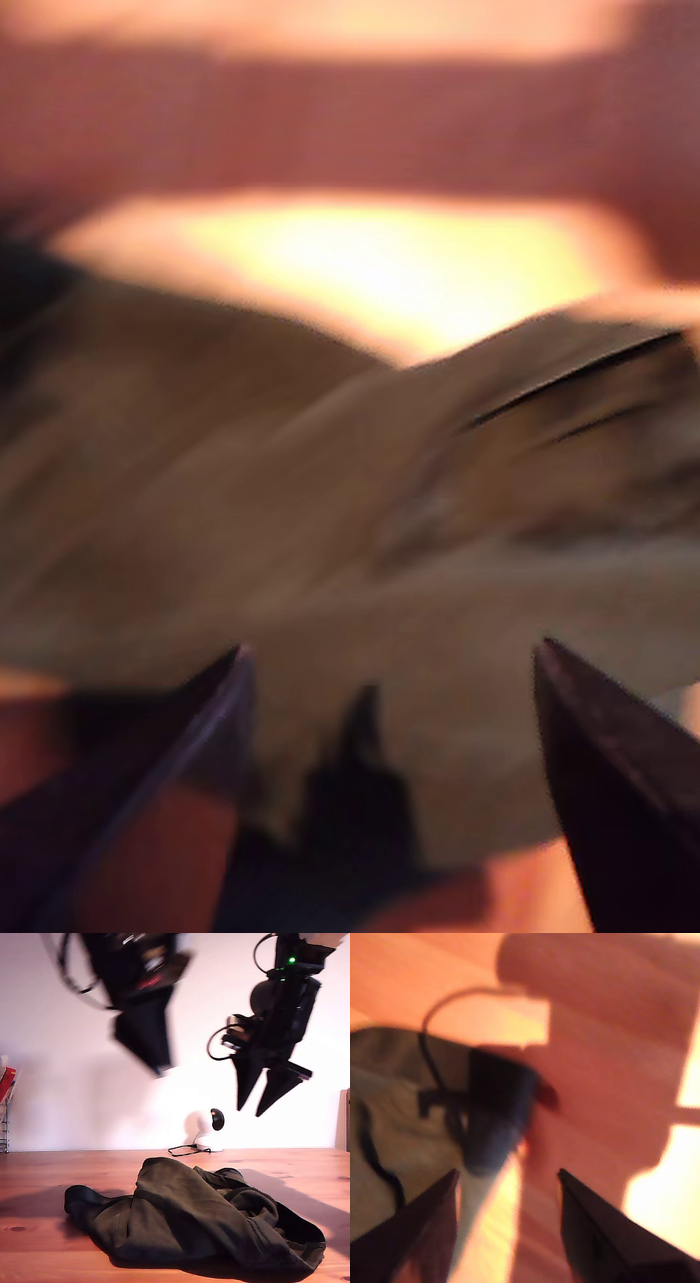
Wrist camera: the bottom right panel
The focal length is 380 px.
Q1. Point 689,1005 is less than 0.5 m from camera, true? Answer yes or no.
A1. Yes

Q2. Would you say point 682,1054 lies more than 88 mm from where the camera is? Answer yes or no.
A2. Yes

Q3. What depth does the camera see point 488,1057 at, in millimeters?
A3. 240 mm

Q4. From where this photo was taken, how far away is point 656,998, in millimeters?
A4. 217 mm

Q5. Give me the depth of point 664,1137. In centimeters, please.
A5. 22.5 cm

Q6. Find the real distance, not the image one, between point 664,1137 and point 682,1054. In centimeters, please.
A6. 4.7 cm

